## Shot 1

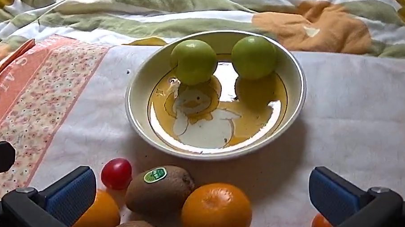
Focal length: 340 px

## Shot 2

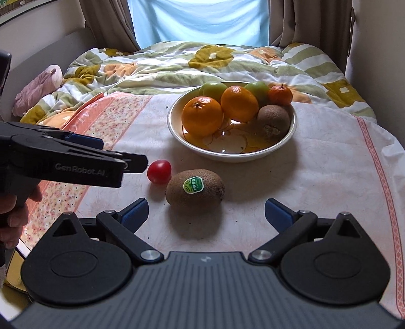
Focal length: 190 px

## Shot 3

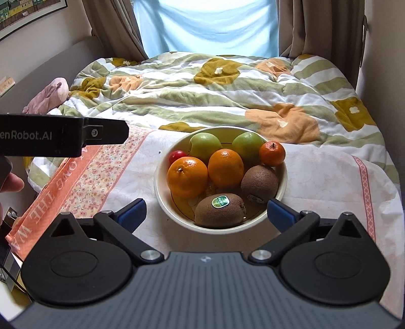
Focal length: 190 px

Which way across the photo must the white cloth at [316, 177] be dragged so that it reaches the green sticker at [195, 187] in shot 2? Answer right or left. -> left
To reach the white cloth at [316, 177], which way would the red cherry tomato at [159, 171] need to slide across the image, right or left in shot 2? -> right
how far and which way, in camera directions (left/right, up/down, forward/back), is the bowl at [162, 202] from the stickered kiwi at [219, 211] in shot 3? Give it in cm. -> 7.7 to the left, 0.3 up and 2.9 forward
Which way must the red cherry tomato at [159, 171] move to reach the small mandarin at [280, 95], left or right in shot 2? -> right
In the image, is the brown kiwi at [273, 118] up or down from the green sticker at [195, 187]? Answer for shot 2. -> up
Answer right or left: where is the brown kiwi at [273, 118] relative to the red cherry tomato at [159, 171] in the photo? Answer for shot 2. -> right
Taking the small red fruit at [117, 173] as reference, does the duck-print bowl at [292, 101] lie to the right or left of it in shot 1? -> right
